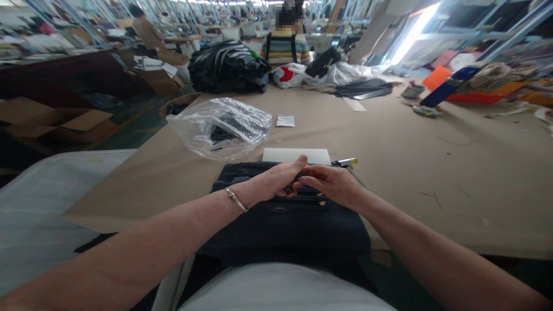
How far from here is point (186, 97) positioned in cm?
111.0

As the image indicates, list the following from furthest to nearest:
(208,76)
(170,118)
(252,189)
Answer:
(208,76)
(170,118)
(252,189)

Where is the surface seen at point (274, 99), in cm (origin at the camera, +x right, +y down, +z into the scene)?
(-1.9, -41.3, 72.4)

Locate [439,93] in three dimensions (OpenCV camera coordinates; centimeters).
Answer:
(73.6, -38.8, 61.5)

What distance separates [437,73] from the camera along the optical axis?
0.763 meters

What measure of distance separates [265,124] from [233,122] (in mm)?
146

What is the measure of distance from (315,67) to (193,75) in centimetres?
65.2

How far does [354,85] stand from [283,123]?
605mm

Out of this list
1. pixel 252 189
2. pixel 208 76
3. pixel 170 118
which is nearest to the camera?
pixel 252 189

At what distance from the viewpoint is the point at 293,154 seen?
0.415 metres

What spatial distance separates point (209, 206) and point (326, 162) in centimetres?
32.6

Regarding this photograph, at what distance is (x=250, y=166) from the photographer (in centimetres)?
37.4

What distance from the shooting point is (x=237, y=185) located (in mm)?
202

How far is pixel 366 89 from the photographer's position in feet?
2.477

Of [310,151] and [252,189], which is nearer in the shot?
[252,189]

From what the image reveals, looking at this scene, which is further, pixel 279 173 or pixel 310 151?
pixel 310 151

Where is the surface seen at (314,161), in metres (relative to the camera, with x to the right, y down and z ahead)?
(0.107, 0.014, 0.400)

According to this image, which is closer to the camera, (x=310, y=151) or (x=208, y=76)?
(x=310, y=151)

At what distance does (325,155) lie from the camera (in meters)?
0.413

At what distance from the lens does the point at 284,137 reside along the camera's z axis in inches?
19.87

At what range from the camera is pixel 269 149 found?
1.406 ft

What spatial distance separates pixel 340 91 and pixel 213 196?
916 mm

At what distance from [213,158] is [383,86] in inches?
40.21
